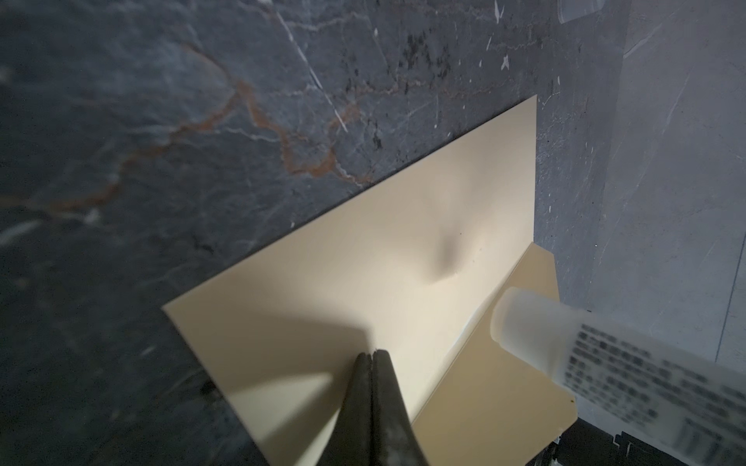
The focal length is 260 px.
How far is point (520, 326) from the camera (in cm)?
9.4
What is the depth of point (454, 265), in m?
0.133
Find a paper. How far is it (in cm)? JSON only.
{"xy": [387, 274], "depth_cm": 10.0}
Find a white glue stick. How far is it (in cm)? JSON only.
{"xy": [674, 395], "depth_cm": 6.5}
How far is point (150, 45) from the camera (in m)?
0.048
